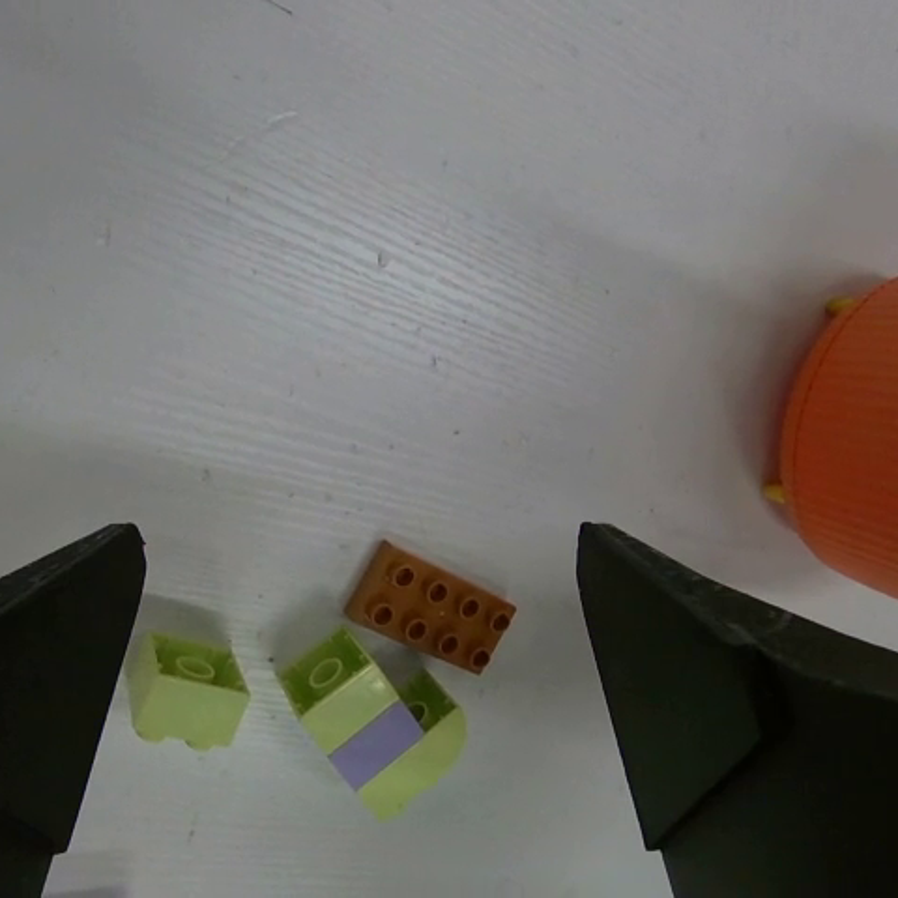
Question: Which way would a fan aimed from the small pale yellow-green plastic brick @ <188, 693> at the purple brick @ <391, 730> push the air, right or left as seen by the camera?
Answer: Right.

Question: Sliding the purple brick @ <391, 730> away from the small pale yellow-green plastic brick @ <188, 693>? Push it left or right, as the camera sees it?
Answer: Right.

